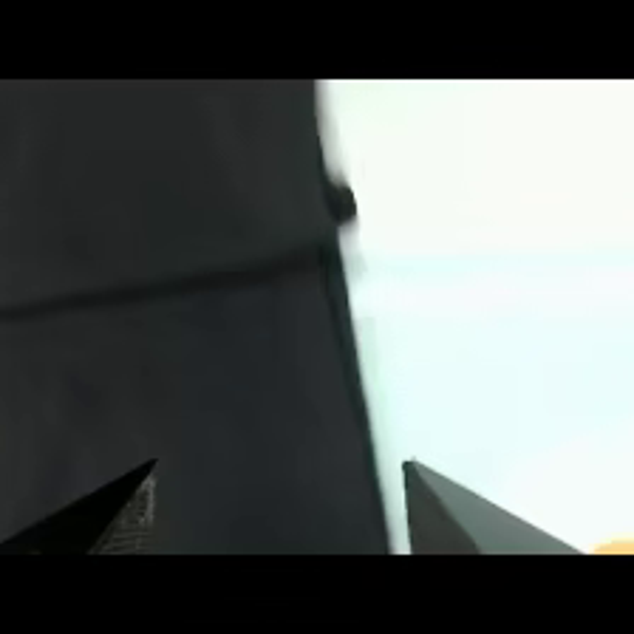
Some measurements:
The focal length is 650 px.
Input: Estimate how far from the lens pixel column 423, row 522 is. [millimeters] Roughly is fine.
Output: 178
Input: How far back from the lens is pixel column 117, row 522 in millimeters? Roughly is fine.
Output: 156
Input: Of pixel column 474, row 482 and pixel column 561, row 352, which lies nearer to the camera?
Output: pixel column 561, row 352
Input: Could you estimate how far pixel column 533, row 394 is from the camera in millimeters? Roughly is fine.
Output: 228
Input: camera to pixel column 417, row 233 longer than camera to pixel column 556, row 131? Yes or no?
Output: Yes
